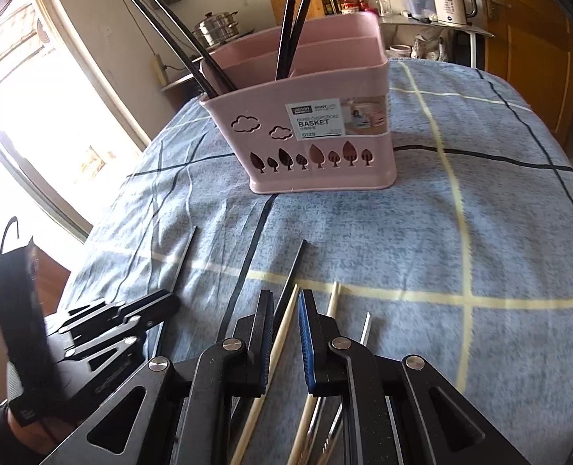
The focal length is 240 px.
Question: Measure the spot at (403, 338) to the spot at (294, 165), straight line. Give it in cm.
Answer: around 16.1 cm

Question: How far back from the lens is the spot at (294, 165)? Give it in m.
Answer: around 0.205 m

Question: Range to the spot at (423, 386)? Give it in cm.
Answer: around 5.2 cm

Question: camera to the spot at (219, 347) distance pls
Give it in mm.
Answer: around 74 mm

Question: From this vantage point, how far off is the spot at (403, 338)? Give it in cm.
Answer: around 12.4 cm

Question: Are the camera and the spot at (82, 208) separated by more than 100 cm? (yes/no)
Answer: yes

